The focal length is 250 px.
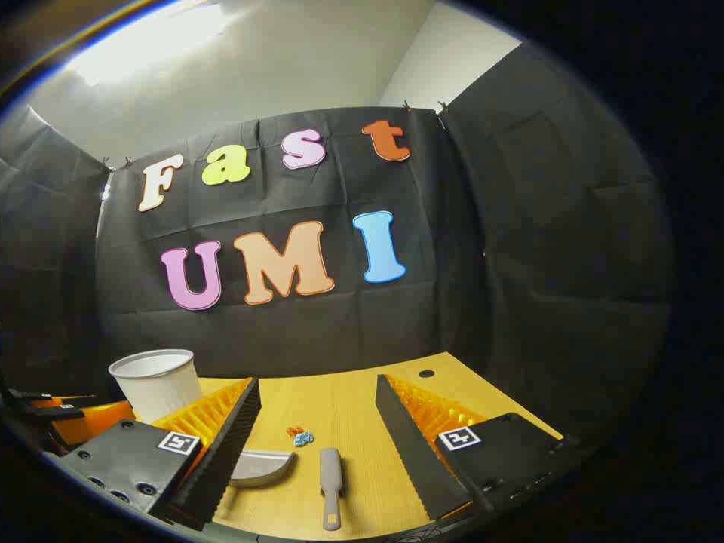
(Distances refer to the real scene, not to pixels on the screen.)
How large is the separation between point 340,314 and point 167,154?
1207mm

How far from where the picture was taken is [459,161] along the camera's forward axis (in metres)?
1.021

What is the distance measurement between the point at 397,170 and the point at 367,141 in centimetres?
20.3

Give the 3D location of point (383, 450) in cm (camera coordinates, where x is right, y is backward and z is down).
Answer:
(6.2, -33.9, 36.1)

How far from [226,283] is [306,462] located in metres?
0.741

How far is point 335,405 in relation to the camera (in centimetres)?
54.6

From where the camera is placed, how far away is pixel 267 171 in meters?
0.891

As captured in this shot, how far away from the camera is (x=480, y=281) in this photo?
96.0cm

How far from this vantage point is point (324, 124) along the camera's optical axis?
948 mm

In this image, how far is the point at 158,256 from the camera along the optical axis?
77.5 cm

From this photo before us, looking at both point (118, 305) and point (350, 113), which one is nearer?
point (118, 305)

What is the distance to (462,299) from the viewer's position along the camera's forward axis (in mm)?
934

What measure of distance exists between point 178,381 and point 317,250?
2.165 ft

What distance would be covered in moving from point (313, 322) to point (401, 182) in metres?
0.713

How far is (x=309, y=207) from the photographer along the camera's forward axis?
0.890 m

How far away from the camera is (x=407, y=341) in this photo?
2.905 feet

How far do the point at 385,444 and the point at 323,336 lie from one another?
535 mm

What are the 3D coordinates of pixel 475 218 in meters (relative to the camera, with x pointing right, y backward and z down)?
(0.505, -0.992, -0.269)

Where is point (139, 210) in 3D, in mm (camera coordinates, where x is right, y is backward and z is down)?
(-987, -771, -366)
